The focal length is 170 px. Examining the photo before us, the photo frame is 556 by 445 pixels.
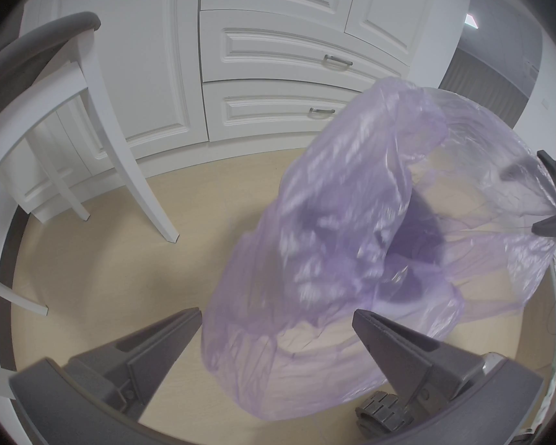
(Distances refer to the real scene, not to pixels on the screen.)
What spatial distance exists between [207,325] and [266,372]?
14.3cm

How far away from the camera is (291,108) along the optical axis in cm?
49.4

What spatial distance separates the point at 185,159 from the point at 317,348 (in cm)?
63.2

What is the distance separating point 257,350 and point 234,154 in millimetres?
579

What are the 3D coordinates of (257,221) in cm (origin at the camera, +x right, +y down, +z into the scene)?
(-5.4, -0.4, 42.9)

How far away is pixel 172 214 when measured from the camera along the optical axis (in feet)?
1.34

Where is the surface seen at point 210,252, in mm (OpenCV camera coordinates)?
(-155, 67, 364)

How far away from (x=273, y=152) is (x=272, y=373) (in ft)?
2.18

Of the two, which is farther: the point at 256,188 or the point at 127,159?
the point at 256,188

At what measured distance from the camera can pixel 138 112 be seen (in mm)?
307

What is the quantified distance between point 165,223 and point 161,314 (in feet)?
0.63

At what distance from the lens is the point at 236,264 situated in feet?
1.15

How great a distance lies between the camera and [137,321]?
249 millimetres

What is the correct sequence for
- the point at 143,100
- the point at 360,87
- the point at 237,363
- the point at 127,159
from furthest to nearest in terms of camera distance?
the point at 360,87 → the point at 143,100 → the point at 237,363 → the point at 127,159

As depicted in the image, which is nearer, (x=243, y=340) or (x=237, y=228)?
(x=243, y=340)

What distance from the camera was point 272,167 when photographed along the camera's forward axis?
56.3 centimetres

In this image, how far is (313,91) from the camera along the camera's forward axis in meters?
0.46

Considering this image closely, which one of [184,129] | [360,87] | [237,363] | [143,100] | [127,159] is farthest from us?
[360,87]

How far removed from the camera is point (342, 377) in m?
0.24

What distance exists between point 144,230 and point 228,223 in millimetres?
231

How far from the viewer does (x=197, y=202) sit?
440 millimetres

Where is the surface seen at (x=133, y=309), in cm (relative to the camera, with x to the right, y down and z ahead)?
(-31.0, 18.4, 26.1)

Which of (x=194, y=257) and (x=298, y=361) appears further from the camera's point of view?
(x=194, y=257)
